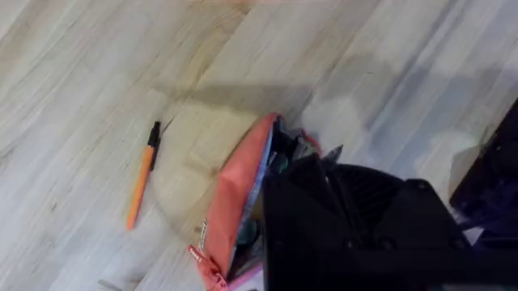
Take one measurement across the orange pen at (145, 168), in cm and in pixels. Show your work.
Physical size ~ 14.4 cm
Endpoints: (129, 229), (158, 121)
Apparent size = sqrt((158 - 129)**2 + (229 - 121)**2) = 112 px
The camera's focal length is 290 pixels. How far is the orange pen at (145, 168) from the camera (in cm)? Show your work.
Depth = focal length * physical size / apparent size = 290 * 14.4 / 112 = 37.3 cm
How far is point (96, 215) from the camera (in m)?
0.382
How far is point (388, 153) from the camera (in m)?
0.412
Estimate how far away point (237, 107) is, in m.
0.394
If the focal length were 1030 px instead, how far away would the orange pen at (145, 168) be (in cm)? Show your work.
Depth = focal length * physical size / apparent size = 1030 * 14.4 / 112 = 132.4 cm
